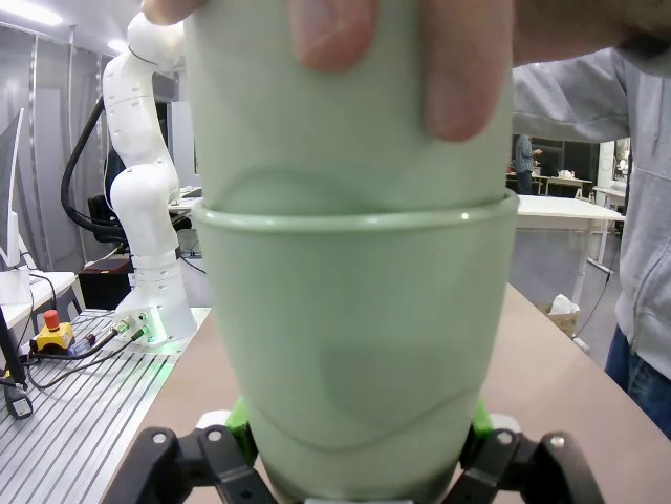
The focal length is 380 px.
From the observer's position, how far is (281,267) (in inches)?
2.42

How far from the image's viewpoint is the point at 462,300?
6.6 cm

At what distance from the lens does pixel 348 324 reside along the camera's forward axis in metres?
0.064

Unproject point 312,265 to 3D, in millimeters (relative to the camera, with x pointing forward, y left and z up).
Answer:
(60, 4, 0)

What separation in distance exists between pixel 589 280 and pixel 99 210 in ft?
14.518

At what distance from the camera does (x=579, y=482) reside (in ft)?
0.208

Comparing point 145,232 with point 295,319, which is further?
point 145,232

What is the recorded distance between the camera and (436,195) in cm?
5.8

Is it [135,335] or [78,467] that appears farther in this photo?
[135,335]

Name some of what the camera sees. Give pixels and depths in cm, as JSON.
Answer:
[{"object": "held mint cup", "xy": [356, 336], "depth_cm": 6.5}]

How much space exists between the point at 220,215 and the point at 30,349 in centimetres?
96.6

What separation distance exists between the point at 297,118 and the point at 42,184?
4025 millimetres

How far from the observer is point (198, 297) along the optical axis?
2.365 m

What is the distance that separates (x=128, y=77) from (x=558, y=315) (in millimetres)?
2354

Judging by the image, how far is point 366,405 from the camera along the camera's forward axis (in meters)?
0.072

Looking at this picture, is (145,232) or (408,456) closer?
(408,456)

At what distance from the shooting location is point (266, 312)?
6.7 cm

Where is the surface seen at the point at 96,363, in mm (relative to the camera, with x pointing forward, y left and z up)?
(688, 520, -216)
